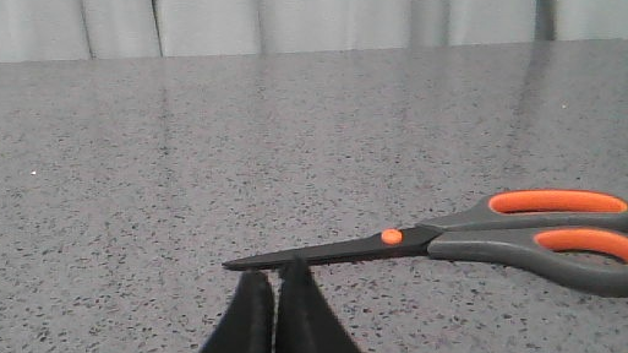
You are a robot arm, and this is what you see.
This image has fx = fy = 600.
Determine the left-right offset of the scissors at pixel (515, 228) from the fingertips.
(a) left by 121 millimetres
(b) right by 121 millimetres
(b) right by 121 millimetres

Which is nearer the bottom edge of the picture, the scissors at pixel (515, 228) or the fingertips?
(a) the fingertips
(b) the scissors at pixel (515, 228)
(a) the fingertips

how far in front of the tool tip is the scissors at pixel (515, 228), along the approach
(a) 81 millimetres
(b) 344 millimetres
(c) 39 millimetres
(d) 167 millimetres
(d) 167 millimetres

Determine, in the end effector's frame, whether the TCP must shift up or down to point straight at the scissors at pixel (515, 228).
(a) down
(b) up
(a) down

